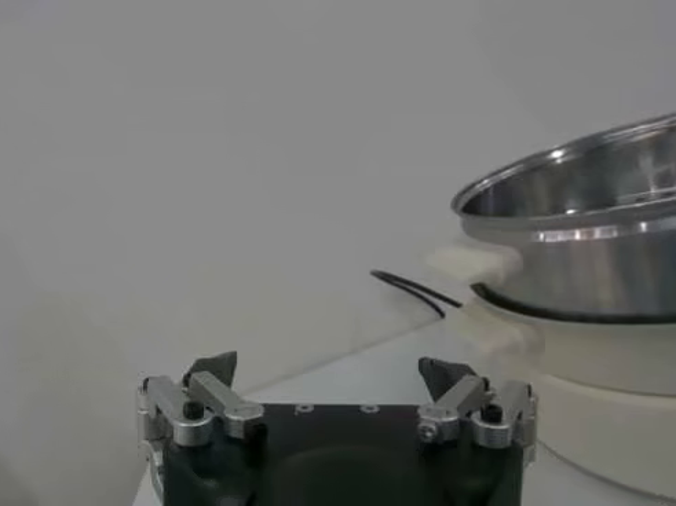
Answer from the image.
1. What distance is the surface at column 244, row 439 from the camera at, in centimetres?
14.3cm
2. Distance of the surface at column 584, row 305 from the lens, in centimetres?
29.9cm
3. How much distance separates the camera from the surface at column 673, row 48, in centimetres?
71.9cm
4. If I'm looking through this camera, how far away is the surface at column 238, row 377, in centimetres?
63.6cm
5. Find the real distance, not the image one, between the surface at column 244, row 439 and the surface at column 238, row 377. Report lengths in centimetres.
51.9cm
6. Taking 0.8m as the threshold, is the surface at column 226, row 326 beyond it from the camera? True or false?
false
